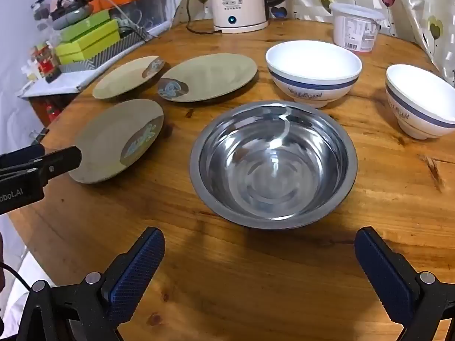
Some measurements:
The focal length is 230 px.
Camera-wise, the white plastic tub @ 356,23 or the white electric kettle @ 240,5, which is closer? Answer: The white plastic tub, I think.
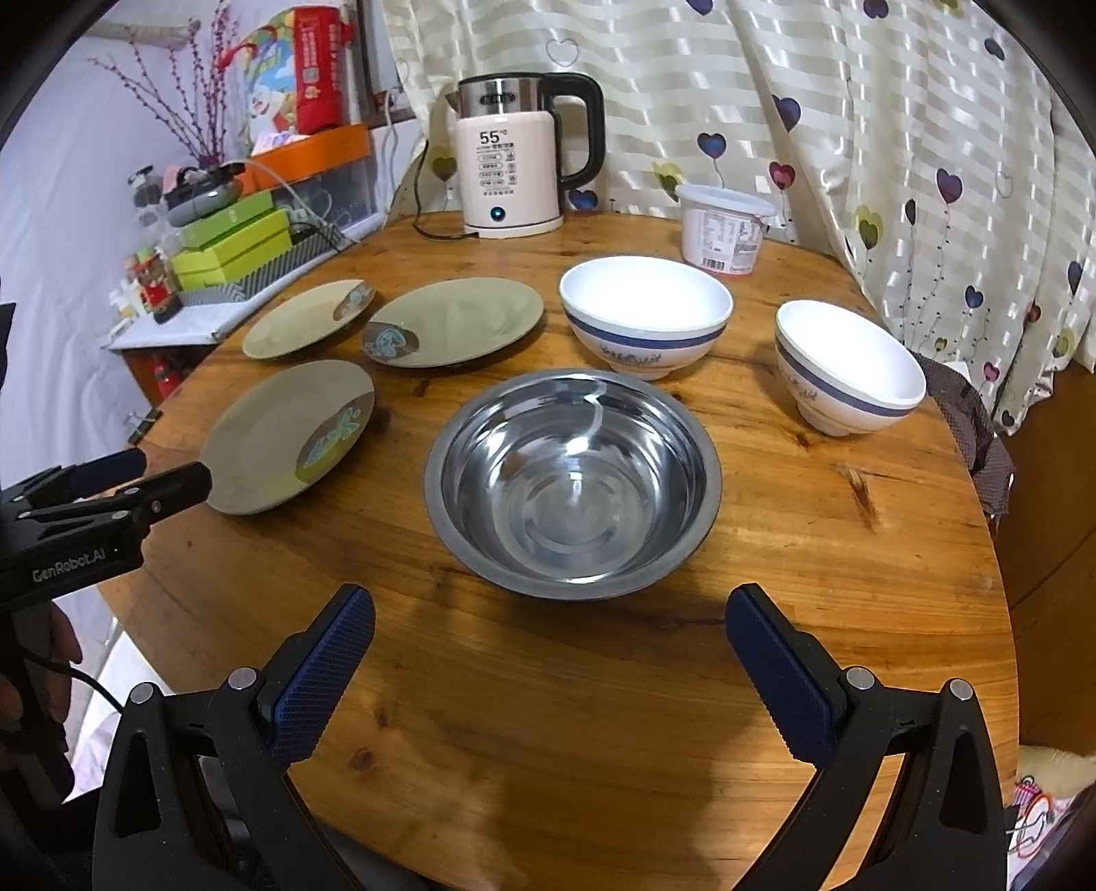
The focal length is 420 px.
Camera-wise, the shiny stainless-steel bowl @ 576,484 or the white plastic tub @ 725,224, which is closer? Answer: The shiny stainless-steel bowl, I think.
